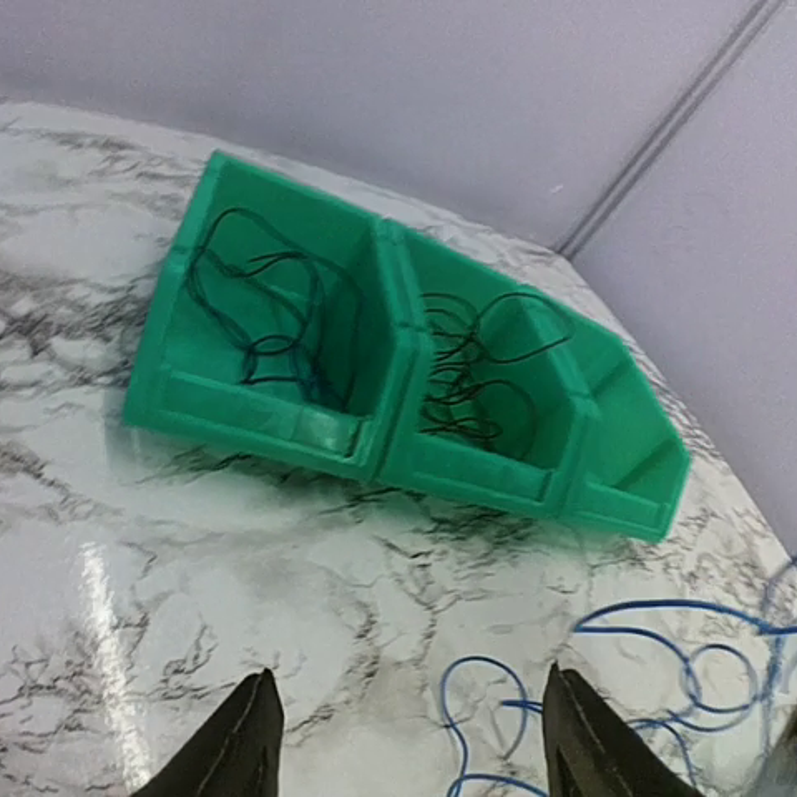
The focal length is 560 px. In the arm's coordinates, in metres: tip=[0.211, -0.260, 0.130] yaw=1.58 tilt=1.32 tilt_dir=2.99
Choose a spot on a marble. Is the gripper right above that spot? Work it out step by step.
Marble: pixel (82, 576)
Spot straight below the gripper: (232, 781)
Offset right in the image ≈ -0.072 m
Offset up in the image ≈ 0.062 m
Image right, in the arm's axes = (cos(yaw), sin(yaw)) = (cos(1.58), sin(1.58)) = (-0.009, 1.000)
Image up, in the arm's axes = (-sin(yaw), cos(yaw)) = (-1.000, -0.009)
Move = offset right * image right + offset up * image up = -0.072 * (-0.009, 1.000) + 0.062 * (-1.000, -0.009) = (-0.061, -0.073) m
Target = tip + move = (0.211, -0.260) + (-0.061, -0.073) = (0.150, -0.333) m
Distance to move = sqrt((-0.061)^2 + (-0.073)^2) = 0.095 m
Lined up (within 0.02 m)? 0.095 >= 0.02, so no
